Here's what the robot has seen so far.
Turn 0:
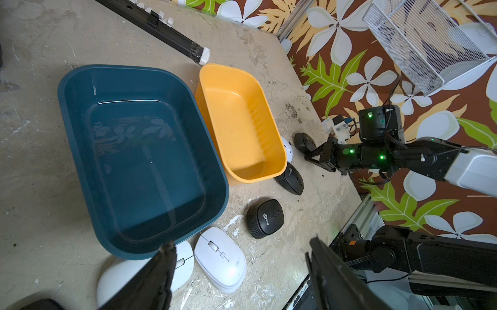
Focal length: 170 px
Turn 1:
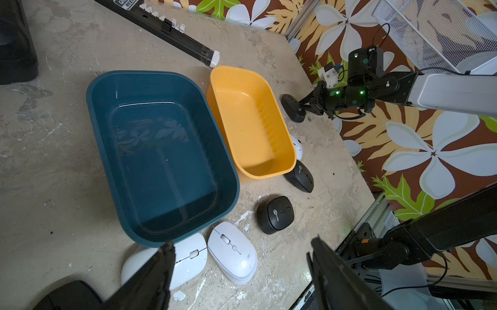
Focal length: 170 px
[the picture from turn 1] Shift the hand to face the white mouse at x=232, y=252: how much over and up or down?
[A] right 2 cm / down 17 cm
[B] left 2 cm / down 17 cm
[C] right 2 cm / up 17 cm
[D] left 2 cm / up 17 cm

B

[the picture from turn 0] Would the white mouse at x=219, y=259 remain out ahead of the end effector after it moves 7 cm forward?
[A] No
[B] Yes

B

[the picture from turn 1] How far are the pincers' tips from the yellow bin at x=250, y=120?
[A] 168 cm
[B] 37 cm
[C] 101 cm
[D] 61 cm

B

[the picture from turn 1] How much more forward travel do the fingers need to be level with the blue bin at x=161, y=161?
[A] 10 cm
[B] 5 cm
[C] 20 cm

C

